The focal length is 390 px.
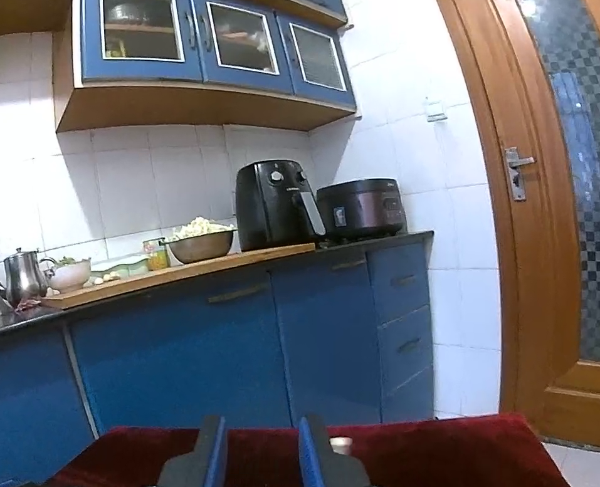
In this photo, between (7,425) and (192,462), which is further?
(7,425)

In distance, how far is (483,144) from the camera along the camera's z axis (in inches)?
47.86

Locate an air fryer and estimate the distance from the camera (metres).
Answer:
[275, 206], 1.167 metres

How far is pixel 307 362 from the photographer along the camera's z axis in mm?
943

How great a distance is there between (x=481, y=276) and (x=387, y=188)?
0.461m

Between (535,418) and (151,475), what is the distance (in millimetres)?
1353

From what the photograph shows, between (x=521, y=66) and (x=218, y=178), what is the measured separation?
1.183 meters

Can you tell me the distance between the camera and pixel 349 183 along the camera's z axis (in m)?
1.342

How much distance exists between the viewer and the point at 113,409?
590 mm

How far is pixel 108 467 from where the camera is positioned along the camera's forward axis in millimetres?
364

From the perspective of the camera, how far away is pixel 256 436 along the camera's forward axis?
427mm

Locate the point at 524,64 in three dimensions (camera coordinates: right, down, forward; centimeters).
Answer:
(76.7, -65.6, 105.6)

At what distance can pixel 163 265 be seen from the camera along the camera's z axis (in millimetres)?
1143

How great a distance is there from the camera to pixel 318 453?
9.2 centimetres

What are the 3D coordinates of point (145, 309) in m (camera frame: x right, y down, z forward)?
(-0.286, 0.116, 0.666)

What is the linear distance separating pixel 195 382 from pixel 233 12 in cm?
117.8

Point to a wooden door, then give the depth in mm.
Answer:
(572, 175), 1011 mm

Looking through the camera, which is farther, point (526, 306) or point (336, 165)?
point (336, 165)

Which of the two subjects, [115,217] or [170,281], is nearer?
[170,281]
